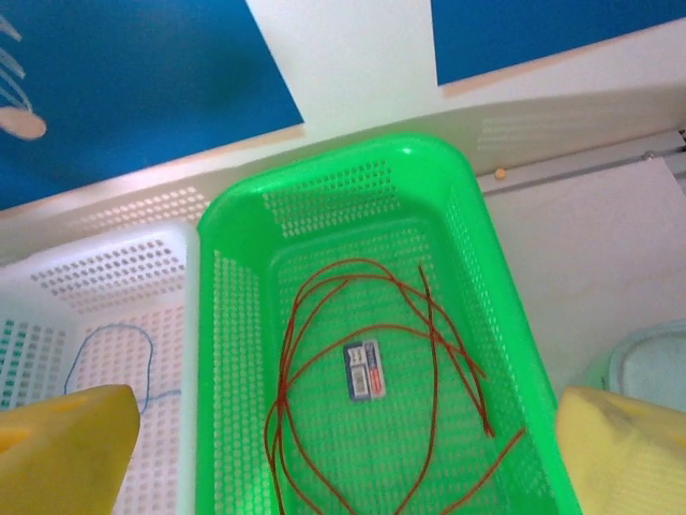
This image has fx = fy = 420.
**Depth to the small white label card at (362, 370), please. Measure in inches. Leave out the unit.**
15.8

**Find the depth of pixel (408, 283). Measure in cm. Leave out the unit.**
42.5

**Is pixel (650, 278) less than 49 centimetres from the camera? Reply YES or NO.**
YES

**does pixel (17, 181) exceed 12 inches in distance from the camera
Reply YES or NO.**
YES

